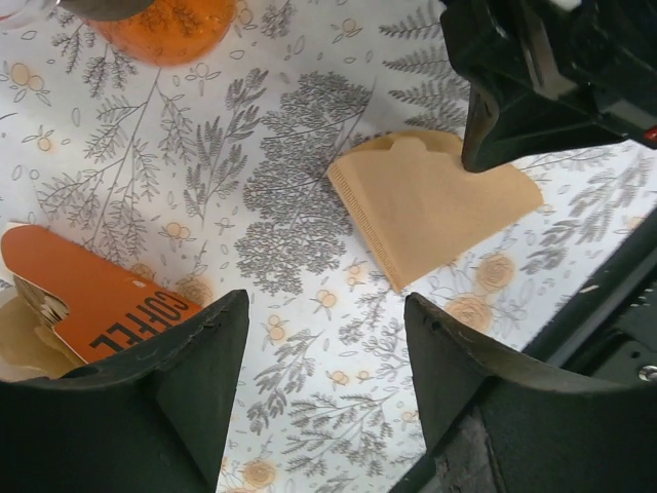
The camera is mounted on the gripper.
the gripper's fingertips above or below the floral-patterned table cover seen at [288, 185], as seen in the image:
below
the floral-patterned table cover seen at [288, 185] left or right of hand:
left
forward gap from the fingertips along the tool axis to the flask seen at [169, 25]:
17.4 centimetres
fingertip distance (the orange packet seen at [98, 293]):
14.9 centimetres
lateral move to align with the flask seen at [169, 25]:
left: 9.5 centimetres
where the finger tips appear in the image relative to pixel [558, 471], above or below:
above
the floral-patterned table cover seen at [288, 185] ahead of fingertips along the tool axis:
12.6 centimetres
